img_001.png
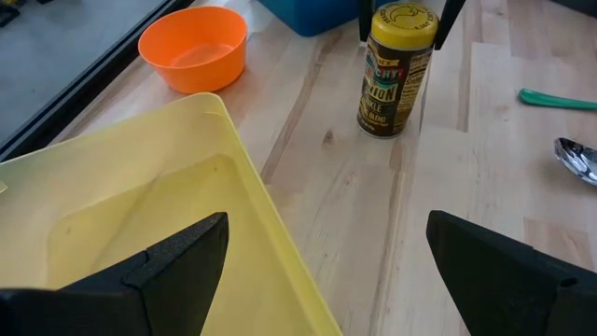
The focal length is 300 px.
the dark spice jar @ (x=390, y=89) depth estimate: 0.242 metres
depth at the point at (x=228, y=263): 0.232 metres
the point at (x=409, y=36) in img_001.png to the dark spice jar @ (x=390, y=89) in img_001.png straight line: 0.045 metres
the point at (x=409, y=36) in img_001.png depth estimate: 0.206 metres
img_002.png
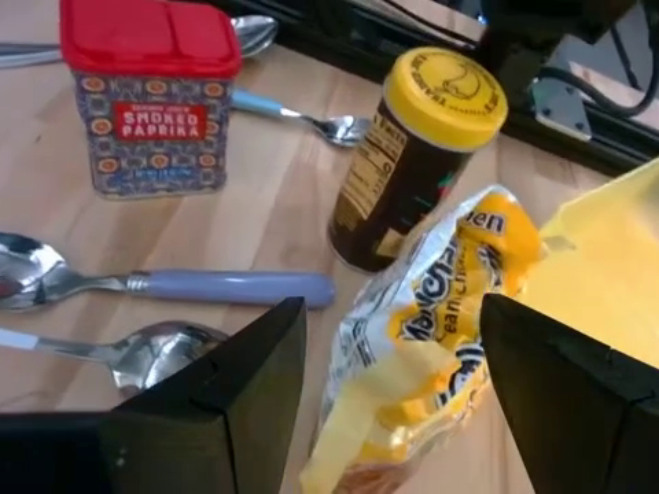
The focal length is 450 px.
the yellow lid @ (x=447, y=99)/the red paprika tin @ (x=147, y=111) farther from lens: The red paprika tin
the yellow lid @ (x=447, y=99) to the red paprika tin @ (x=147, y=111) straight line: 0.124 metres
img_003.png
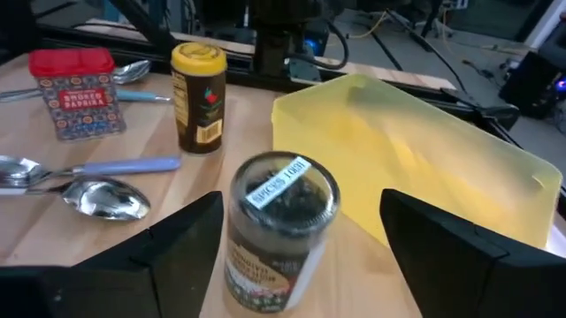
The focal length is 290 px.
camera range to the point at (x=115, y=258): 0.060 metres
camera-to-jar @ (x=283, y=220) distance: 0.132 metres
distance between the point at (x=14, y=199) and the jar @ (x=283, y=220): 0.244 metres
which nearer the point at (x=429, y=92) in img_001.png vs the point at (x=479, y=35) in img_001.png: The point at (x=429, y=92) in img_001.png
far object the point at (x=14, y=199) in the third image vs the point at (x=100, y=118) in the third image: The point at (x=100, y=118) in the third image
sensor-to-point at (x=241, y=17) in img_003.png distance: 0.261 metres
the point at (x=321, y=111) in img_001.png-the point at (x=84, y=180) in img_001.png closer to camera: The point at (x=84, y=180) in img_001.png
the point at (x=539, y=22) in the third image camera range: 4.143 metres
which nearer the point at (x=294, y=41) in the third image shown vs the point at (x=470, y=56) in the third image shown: The point at (x=294, y=41) in the third image shown
